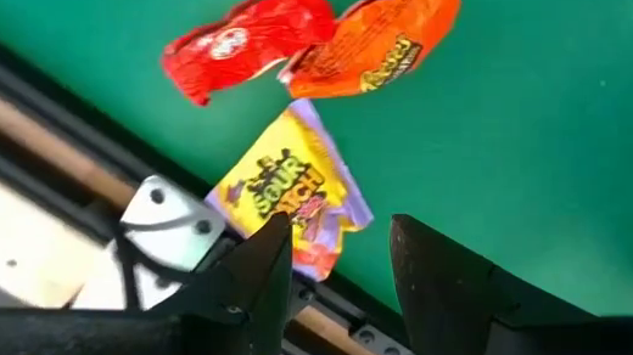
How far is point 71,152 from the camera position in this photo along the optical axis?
0.22 meters

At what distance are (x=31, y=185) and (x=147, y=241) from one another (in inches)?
3.07

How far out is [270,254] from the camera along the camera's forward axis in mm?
79

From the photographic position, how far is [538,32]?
179mm

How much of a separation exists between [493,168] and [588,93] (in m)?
0.05

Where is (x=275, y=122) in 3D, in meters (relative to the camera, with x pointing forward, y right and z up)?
(0.196, -0.021, 0.028)

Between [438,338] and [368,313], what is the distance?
17.3cm

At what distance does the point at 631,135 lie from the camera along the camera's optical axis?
0.645 feet

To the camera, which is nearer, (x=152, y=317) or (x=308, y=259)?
(x=152, y=317)

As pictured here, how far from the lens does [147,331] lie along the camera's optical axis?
35 millimetres

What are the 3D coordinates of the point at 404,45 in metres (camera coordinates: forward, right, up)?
(0.164, 0.036, 0.055)

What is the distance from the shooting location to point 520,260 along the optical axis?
23.5 centimetres

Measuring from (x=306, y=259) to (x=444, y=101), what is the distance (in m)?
0.11

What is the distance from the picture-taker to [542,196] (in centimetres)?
21.5

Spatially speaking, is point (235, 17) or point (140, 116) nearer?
point (235, 17)

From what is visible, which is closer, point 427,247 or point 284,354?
point 427,247

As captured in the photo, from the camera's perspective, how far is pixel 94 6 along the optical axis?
188mm
